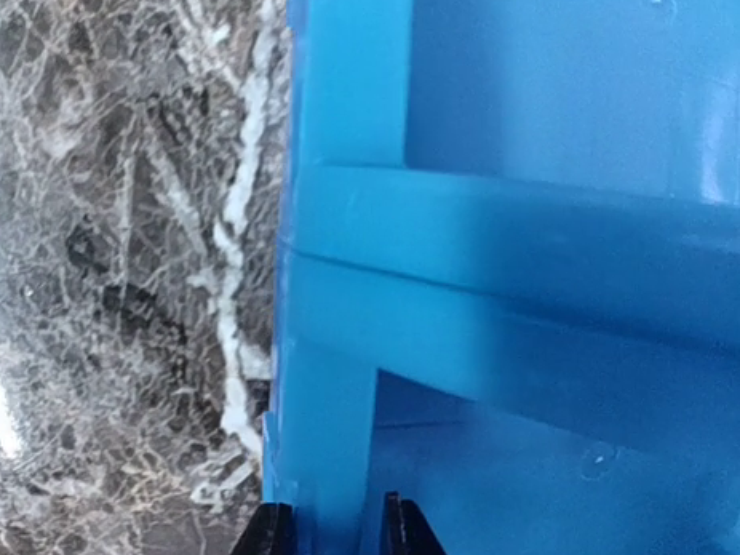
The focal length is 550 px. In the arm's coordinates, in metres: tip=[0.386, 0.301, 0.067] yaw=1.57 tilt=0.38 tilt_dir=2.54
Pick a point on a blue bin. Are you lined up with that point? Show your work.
Blue bin: pixel (568, 328)
Where the gripper would land: (336, 524)
Error right in the picture ≈ 0.017 m
Error up in the picture ≈ 0.048 m
Picture right, in the arm's axes = (cos(yaw), sin(yaw)) = (cos(1.57), sin(1.57)) = (0.001, 1.000)
Picture up, in the arm's axes = (-sin(yaw), cos(yaw)) = (-1.000, 0.001)
Move = error right * picture right + error up * picture up = 0.017 * (0.001, 1.000) + 0.048 * (-1.000, 0.001) = (-0.048, 0.017) m
Goal = tip + move = (0.386, 0.301) + (-0.048, 0.017) = (0.338, 0.318) m
Length of the move = sqrt((-0.048)^2 + 0.017^2) = 0.051 m
Lined up (within 0.02 m)? 0.051 >= 0.02, so no
